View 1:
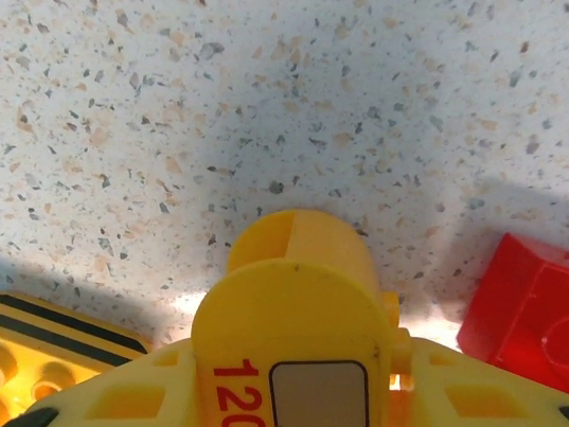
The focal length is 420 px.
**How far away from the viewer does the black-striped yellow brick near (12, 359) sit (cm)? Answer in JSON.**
{"estimate_cm": 10.6}

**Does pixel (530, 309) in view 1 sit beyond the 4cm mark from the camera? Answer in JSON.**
{"estimate": true}

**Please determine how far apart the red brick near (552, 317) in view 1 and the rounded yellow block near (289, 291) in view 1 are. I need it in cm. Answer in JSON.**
{"estimate_cm": 5.7}

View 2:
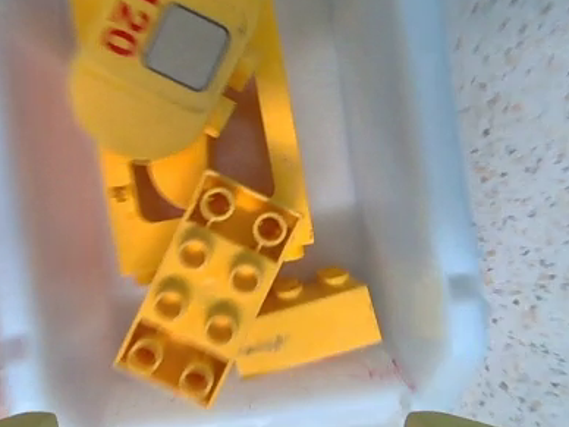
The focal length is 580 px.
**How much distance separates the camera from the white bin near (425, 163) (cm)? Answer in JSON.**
{"estimate_cm": 14.5}

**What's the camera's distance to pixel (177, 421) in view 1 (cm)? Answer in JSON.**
{"estimate_cm": 6.1}

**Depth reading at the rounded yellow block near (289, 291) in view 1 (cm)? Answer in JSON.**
{"estimate_cm": 7.6}

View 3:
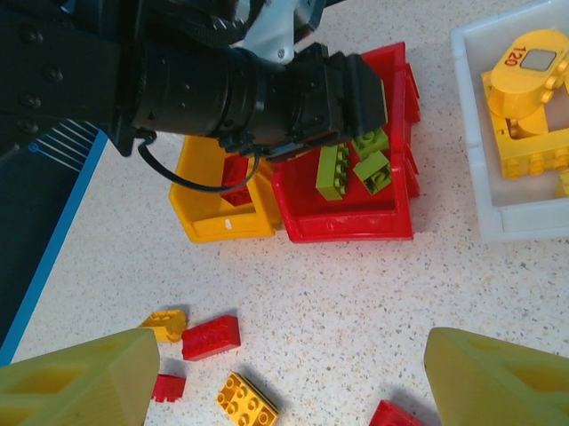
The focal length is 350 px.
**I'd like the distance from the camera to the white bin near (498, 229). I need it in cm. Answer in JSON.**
{"estimate_cm": 25.5}

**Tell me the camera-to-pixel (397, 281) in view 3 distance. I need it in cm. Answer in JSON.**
{"estimate_cm": 31.3}

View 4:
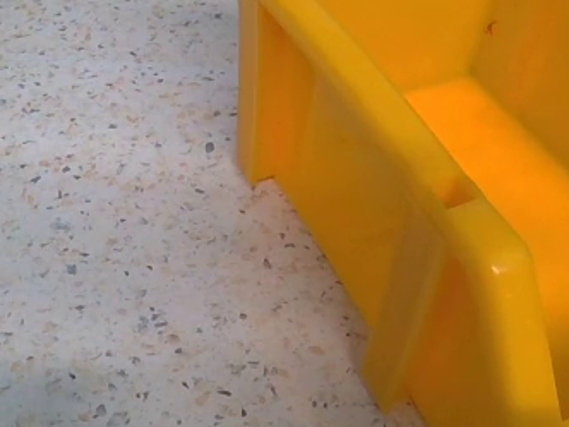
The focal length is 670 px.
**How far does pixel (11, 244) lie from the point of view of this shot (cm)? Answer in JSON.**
{"estimate_cm": 20.8}

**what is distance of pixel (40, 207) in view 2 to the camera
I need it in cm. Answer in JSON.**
{"estimate_cm": 14.7}

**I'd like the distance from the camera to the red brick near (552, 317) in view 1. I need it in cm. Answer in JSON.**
{"estimate_cm": 8.6}

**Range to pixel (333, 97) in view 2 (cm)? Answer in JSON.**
{"estimate_cm": 22.0}

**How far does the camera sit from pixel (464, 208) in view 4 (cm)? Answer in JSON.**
{"estimate_cm": 11.9}

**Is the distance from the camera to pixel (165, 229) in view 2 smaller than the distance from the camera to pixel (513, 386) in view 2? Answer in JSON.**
{"estimate": true}

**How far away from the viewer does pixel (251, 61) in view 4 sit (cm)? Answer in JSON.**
{"estimate_cm": 19.7}

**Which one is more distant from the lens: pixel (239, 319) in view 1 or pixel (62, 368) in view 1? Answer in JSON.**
{"estimate": "pixel (62, 368) in view 1"}

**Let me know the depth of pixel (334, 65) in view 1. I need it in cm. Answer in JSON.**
{"estimate_cm": 9.7}

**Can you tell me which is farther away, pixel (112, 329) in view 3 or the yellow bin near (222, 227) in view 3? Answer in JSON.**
{"estimate": "pixel (112, 329) in view 3"}

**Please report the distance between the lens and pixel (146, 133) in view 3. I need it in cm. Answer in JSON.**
{"estimate_cm": 18.5}

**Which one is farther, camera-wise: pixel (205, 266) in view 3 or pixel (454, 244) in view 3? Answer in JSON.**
{"estimate": "pixel (205, 266) in view 3"}

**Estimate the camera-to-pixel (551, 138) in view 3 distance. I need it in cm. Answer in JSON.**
{"estimate_cm": 26.3}

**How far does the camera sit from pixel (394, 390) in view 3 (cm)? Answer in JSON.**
{"estimate_cm": 27.7}

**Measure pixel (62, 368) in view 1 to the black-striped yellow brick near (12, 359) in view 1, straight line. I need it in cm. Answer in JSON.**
{"estimate_cm": 1.3}

